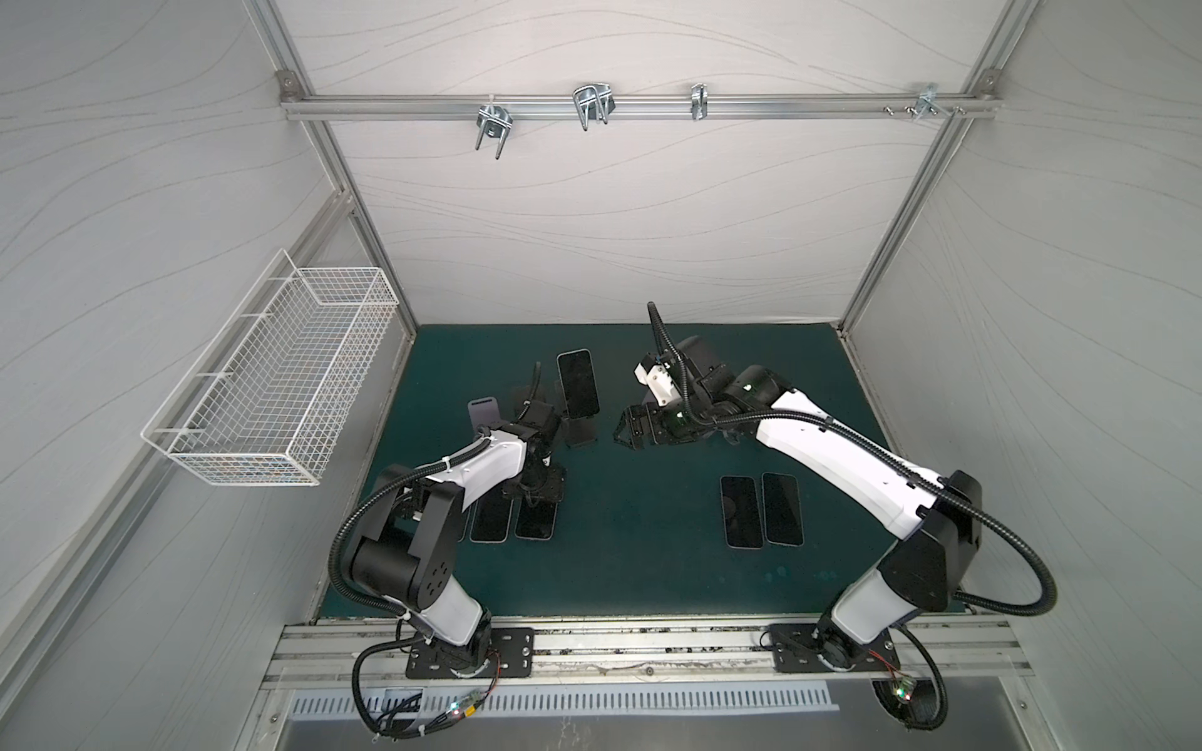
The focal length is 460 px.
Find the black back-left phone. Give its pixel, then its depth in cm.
(577, 371), 95.0 cm
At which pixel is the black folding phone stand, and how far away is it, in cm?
(527, 395), 95.7 cm
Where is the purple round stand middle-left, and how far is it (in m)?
(483, 412), 0.947 m
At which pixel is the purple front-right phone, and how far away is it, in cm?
(740, 495), 92.2 cm
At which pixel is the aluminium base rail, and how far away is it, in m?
(307, 655), 0.759 m
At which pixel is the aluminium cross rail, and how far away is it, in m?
(316, 107), 0.810 m
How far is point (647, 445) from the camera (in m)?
0.677
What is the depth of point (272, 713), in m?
0.700
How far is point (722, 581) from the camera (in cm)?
82.9
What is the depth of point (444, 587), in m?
0.496
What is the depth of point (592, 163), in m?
0.922
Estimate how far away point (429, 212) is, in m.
1.004
